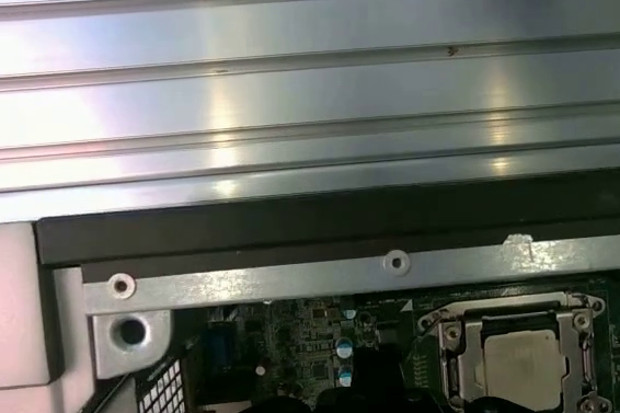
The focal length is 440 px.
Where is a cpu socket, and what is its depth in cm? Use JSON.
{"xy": [521, 350], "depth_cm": 22.5}
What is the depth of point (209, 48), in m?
0.248
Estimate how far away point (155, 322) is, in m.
0.079
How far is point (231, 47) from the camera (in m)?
0.249
